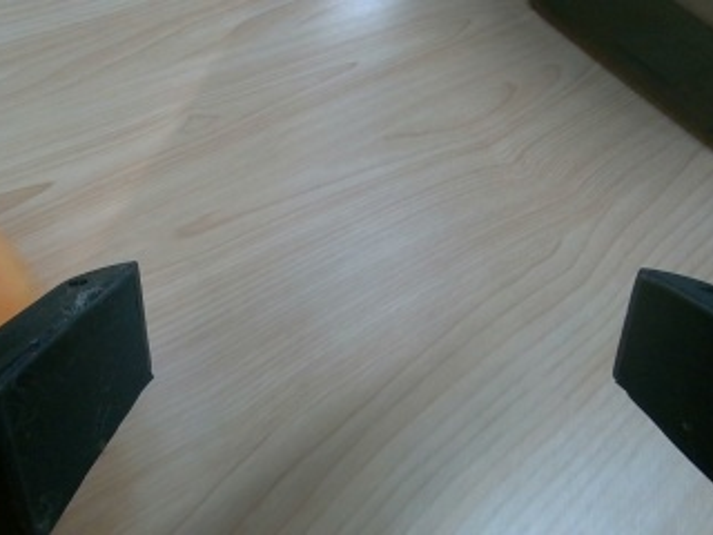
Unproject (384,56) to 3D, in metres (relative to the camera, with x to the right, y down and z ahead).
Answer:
(0.016, -0.127, 0.291)

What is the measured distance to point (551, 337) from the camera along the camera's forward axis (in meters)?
0.21

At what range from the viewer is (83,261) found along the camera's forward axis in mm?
192

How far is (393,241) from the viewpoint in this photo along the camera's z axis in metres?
0.22

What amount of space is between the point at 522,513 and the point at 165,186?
19.5cm

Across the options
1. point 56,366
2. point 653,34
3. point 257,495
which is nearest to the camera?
point 56,366

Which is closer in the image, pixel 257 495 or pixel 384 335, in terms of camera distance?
pixel 257 495

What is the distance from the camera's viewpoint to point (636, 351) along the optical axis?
0.09m

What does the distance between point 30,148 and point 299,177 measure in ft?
0.41

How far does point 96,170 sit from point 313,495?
0.17m

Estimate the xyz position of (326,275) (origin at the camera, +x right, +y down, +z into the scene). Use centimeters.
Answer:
(-1.3, 0.3, 20.5)

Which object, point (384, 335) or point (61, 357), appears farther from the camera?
point (384, 335)

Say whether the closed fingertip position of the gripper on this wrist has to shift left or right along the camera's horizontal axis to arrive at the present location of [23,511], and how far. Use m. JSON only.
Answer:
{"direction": "left", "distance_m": 0.046}

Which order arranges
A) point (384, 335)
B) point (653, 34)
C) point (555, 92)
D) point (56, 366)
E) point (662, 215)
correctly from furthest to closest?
point (653, 34) → point (555, 92) → point (662, 215) → point (384, 335) → point (56, 366)

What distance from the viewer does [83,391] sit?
0.07 metres

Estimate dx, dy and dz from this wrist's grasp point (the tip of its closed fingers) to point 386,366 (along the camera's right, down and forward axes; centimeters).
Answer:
(0.7, 3.1, 7.4)

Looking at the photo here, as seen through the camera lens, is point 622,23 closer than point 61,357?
No

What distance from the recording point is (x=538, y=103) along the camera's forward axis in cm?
28.9

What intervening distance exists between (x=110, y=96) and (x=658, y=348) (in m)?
0.26

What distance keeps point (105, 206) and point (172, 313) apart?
0.06 m

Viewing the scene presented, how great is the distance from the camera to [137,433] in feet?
0.53

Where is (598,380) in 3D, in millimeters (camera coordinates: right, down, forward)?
(97, 45, 199)

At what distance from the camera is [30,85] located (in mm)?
238

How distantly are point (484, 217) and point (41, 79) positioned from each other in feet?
0.77

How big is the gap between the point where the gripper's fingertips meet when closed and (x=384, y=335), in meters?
0.08

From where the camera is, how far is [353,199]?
0.752ft

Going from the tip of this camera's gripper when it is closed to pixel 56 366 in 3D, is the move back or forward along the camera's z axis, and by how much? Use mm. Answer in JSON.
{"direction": "back", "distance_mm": 51}
